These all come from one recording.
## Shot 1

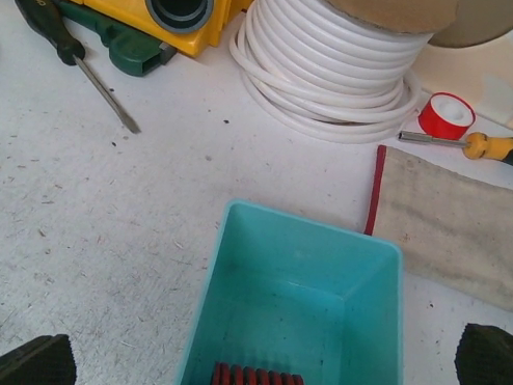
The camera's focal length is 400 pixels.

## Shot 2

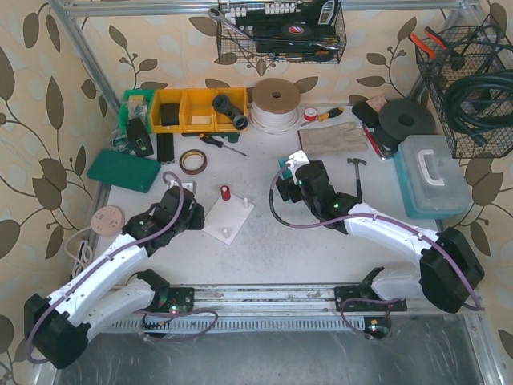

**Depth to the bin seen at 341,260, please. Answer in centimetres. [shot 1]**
25.7 centimeters

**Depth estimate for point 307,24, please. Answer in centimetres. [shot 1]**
33.1 centimeters

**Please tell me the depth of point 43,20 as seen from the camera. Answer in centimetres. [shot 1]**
36.8 centimeters

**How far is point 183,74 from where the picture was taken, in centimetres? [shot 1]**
39.6 centimeters

